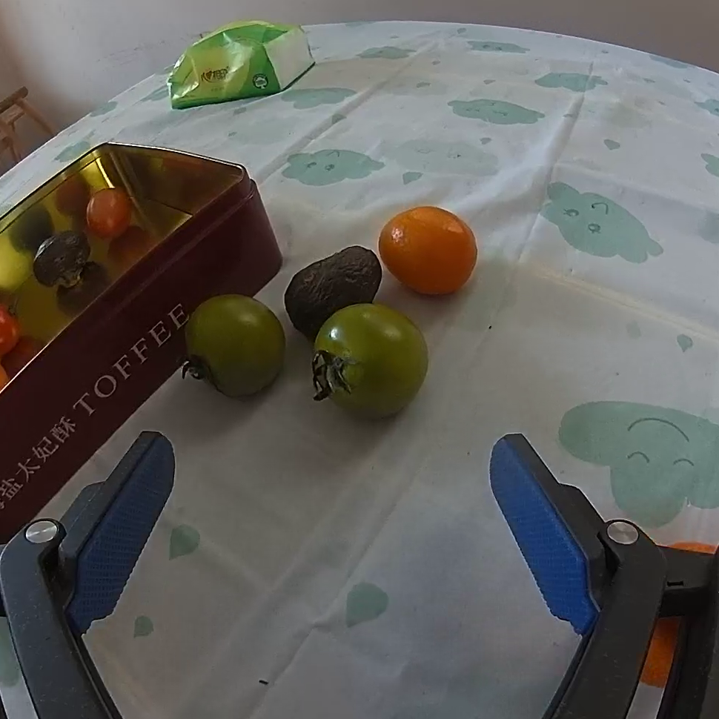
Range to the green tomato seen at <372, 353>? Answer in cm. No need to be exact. Estimated at 13 centimetres.
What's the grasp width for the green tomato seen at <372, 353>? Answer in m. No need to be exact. Around 0.04 metres across.
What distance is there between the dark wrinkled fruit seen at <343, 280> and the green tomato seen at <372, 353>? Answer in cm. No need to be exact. It comes to 4 centimetres.
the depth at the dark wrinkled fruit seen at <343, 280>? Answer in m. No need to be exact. Estimated at 0.16 metres.
